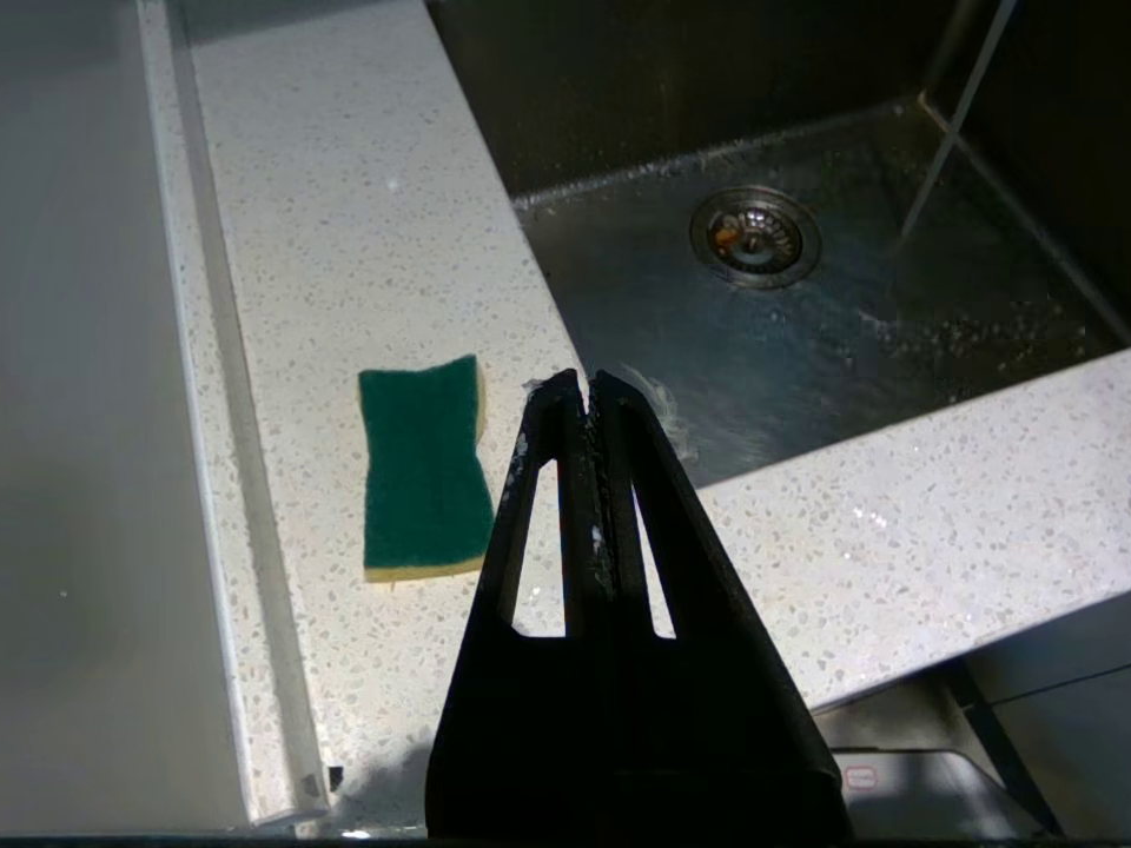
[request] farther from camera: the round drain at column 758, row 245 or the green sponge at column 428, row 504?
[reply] the round drain
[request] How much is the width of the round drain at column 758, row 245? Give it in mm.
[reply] 119 mm
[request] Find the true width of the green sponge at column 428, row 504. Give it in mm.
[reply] 50 mm
